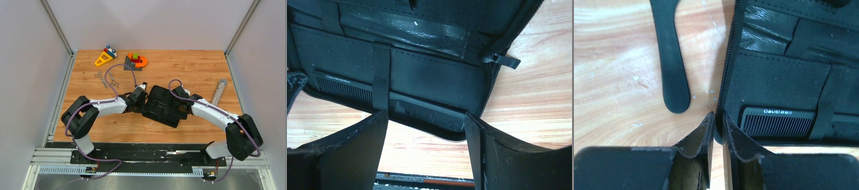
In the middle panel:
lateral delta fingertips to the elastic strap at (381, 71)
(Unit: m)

Estimate: 0.045 metres left.

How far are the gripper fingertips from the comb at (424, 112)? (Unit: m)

The comb at (424, 112) is 0.036 metres away.

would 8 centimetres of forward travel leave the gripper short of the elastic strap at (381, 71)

Nope.

